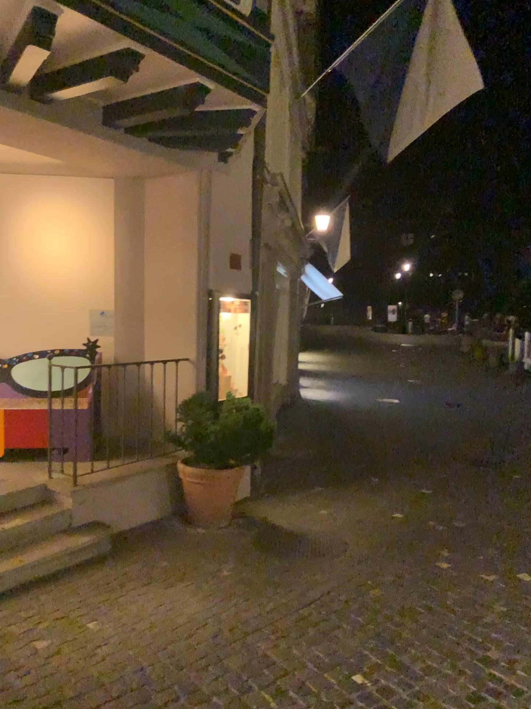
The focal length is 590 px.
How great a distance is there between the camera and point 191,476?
15.2 ft

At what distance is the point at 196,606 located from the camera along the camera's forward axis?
11.1 ft

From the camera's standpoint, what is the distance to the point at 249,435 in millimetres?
4645

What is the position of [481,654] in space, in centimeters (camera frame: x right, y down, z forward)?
(109, 151, 301)

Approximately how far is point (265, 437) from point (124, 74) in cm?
278

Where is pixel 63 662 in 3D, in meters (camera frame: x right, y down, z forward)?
(-0.94, 1.44, 2.78)

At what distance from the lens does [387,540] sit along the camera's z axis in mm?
4540

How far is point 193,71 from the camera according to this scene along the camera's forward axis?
11.6 ft

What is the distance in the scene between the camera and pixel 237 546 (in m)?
4.32

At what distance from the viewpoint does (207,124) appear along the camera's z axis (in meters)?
4.15

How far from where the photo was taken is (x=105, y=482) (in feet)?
14.7

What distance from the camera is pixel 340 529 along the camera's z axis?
15.5ft

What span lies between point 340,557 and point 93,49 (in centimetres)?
354

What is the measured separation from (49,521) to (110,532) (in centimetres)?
45

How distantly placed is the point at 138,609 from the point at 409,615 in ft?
5.01

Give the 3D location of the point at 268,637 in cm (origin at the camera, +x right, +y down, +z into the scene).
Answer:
(2, 146, 307)

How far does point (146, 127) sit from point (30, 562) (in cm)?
293

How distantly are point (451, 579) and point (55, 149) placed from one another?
408 cm
